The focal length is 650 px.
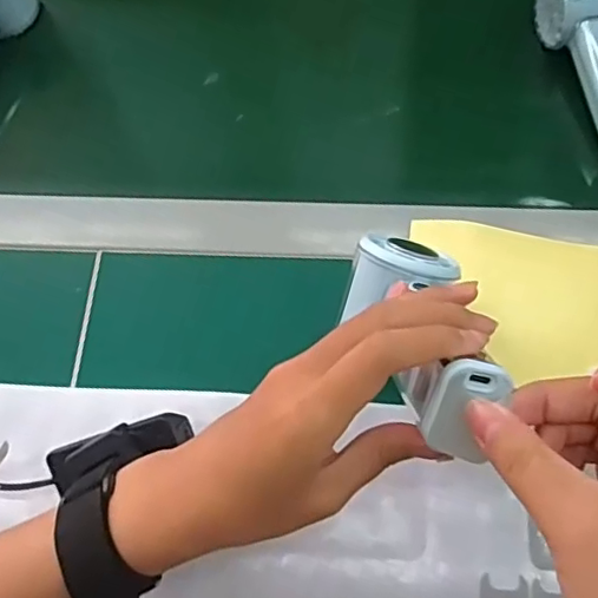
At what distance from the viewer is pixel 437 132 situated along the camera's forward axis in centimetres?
114.8

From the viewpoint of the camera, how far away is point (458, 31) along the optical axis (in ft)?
3.472

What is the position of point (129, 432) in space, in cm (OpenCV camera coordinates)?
(-8.3, 6.6, 32.8)

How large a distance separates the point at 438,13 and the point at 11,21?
758 mm

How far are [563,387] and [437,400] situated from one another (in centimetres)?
4.8

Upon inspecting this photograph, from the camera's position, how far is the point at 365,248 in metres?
0.357

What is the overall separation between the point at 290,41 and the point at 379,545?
0.585m

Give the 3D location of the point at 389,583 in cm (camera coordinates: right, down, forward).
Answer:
(4.8, 14.6, 34.0)

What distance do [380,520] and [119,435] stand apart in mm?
143

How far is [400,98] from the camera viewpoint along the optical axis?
1.150 meters

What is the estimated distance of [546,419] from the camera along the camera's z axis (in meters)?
0.248

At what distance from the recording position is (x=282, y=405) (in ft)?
0.836

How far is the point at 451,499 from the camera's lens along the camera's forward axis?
0.352 m

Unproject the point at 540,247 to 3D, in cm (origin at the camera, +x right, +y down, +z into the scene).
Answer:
(15.2, -3.3, 40.4)

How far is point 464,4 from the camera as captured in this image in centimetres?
103.3

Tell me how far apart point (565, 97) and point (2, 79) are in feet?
1.435

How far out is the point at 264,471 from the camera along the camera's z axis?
25.7 cm
